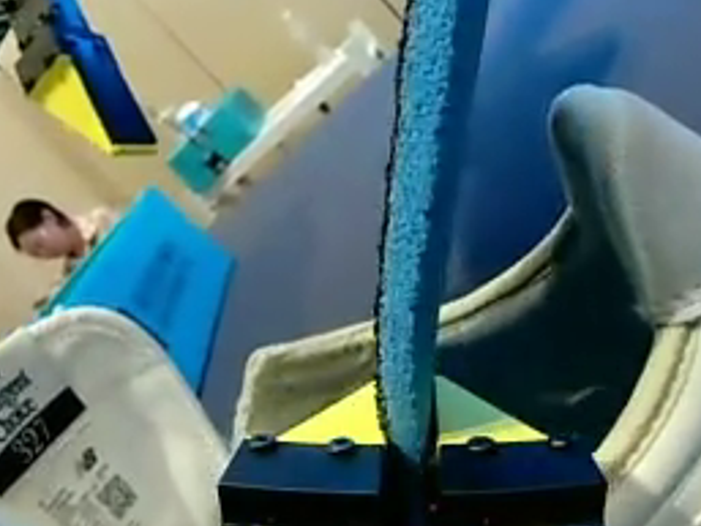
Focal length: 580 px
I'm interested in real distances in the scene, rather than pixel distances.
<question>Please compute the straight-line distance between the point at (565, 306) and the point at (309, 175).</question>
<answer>0.623 meters</answer>
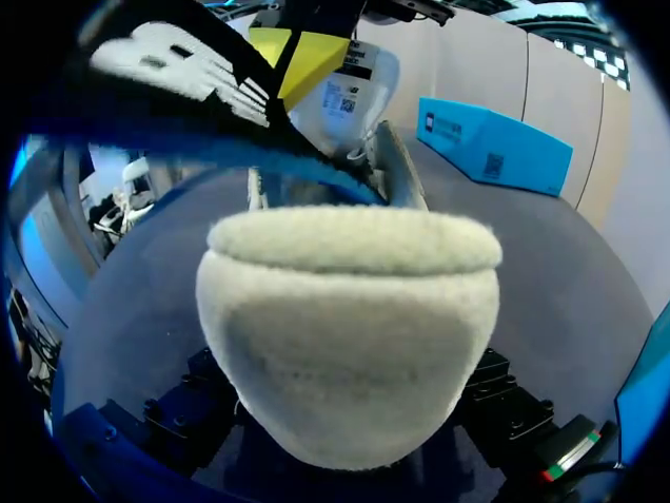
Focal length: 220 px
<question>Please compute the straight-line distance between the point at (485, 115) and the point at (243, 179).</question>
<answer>0.442 meters</answer>
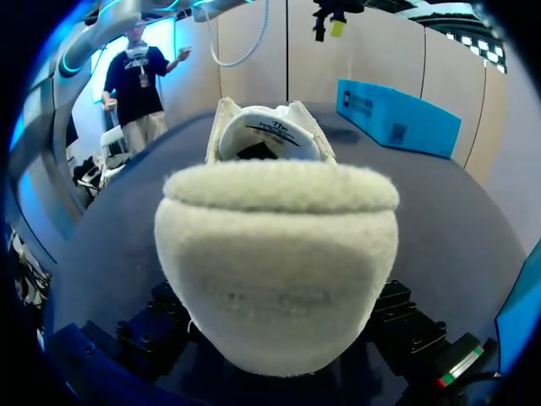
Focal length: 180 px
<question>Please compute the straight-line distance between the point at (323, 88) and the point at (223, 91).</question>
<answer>1.021 meters</answer>
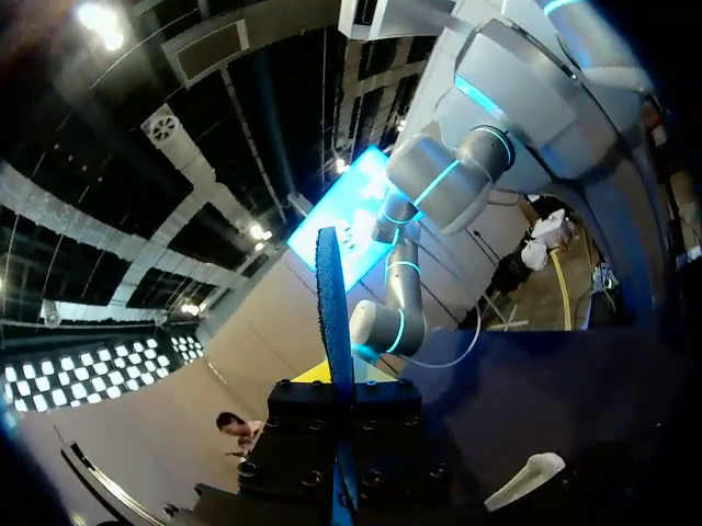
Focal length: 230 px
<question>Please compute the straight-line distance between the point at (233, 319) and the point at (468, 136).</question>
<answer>2.616 meters</answer>
